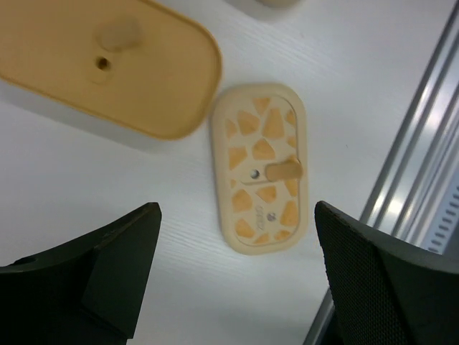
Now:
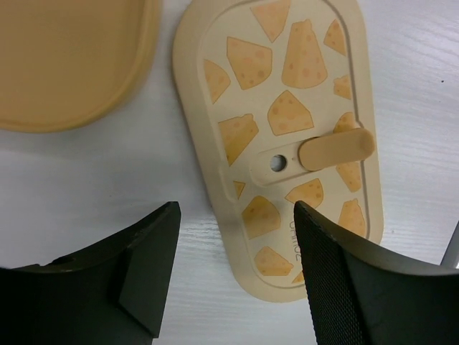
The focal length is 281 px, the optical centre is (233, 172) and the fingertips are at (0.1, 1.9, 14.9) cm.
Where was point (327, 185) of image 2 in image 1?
[279, 190]
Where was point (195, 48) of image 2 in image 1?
[223, 113]
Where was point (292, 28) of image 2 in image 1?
[270, 111]
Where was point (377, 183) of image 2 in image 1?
[306, 193]
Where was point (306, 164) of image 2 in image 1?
[269, 177]
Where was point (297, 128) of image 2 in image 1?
[267, 158]
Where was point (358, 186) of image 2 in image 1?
[295, 194]
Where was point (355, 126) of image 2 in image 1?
[296, 161]
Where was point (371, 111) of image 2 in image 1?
[305, 155]
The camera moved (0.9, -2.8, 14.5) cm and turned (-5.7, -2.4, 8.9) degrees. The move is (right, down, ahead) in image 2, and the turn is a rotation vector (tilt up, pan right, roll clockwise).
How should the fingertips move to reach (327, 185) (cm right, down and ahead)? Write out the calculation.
Match in image 1: (279, 190)
Lens distortion: small
With the camera's turn undone = (279, 190) rotated by (5.7, 2.4, -8.9) degrees = (291, 154)
Disparity in x = 291 - 327 = -36 px
Pixels from centre = 291 - 233 = 58 px
Depth = (focal length * move right - pixels from centre * move ahead) / disparity = (281 * 0.9 - 58 * 14.5) / (-36) = (252.9 - 841) / (-36) = -588.1 / (-36) = 16.3 cm
Right of the camera = (x - centre x) * depth / focal length = (327 - 233) * 16.3 / 281 = 5.5 cm
Down from the camera = (y - centre y) * depth / focal length = (185 - 172) * 16.3 / 281 = 0.8 cm
Offset = (right, down, depth) - fingertips = (5.5, 0.8, 16.3) - (0.1, 1.9, 14.9) = (5.4, -1.1, 1.4) cm
Between the fingers? no
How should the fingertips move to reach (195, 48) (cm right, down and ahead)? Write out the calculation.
Match in image 1: (223, 113)
Lens distortion: small
With the camera's turn undone = (223, 113) rotated by (5.7, 2.4, -8.9) degrees = (223, 85)
Disparity in y = 85 - 48 = 37 px
Pixels from centre = 85 - 172 = -87 px
Depth = (focal length * move down - pixels from centre * move ahead) / disparity = (281 * (-2.8) - (-87) * 14.5) / 37 = (-786.8 - (-1261.5)) / 37 = 474.7 / 37 = 12.8 cm
Right of the camera = (x - centre x) * depth / focal length = (195 - 233) * 12.8 / 281 = -1.7 cm
Down from the camera = (y - centre y) * depth / focal length = (48 - 172) * 12.8 / 281 = -5.6 cm
Offset = (right, down, depth) - fingertips = (-1.7, -5.6, 12.8) - (0.1, 1.9, 14.9) = (-1.8, -7.5, -2.1) cm
Between the fingers? no
